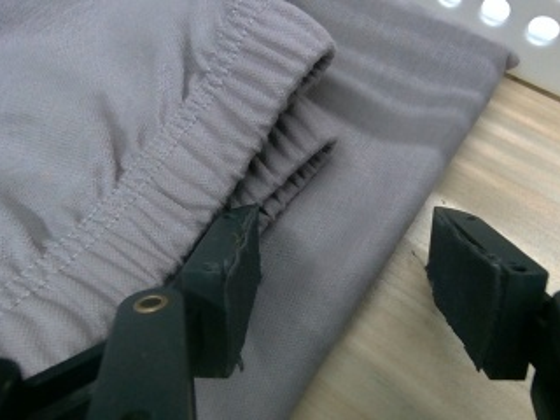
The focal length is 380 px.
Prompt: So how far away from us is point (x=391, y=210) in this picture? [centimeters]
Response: Approximately 10.9 cm.

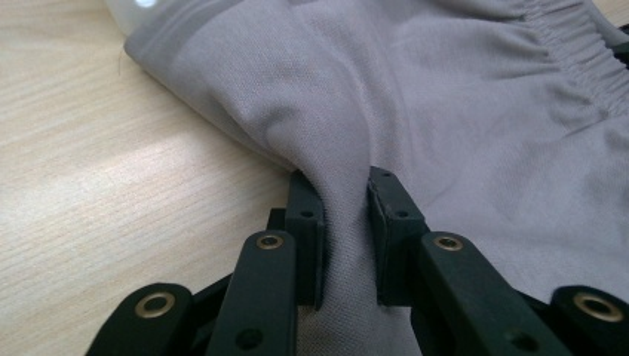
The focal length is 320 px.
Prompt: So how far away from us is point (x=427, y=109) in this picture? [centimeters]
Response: Approximately 12.8 cm.

